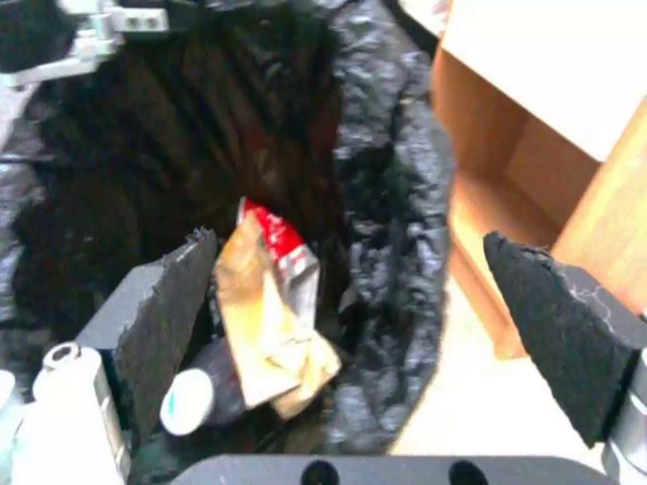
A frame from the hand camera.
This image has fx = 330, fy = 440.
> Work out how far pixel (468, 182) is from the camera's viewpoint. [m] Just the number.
0.72
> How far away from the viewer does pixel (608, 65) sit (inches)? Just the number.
16
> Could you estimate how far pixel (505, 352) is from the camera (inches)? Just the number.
20
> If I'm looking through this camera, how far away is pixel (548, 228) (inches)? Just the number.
25
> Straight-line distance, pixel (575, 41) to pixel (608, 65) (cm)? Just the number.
5
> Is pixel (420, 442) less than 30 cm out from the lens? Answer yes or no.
No.
